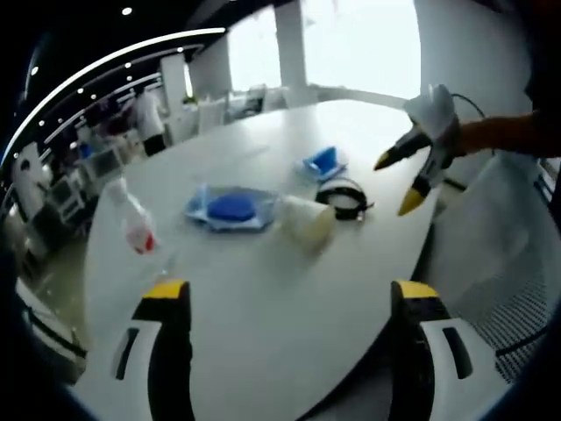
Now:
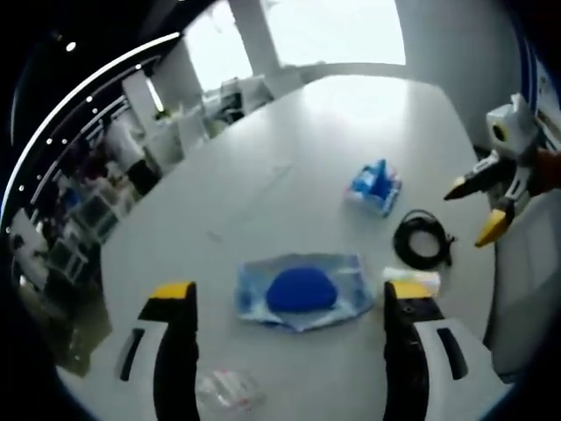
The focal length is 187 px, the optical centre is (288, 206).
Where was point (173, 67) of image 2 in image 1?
[211, 59]
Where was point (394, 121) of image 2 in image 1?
[373, 135]
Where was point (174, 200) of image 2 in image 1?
[178, 157]
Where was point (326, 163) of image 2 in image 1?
[295, 149]
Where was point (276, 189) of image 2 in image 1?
[251, 158]
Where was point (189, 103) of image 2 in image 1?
[216, 96]
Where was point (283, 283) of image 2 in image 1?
[222, 200]
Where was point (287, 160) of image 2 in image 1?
[268, 144]
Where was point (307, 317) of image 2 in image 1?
[227, 222]
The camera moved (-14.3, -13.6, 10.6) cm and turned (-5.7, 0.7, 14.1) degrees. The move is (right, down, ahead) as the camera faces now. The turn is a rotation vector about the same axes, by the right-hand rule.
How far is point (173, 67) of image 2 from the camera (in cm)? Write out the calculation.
Same point in image 1: (211, 59)
Lens distortion: too large to triangulate
Depth by eye ≈ 302.8 cm
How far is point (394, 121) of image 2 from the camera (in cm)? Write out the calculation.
Same point in image 1: (373, 135)
Lens distortion: too large to triangulate
Depth by eye ≈ 59.0 cm
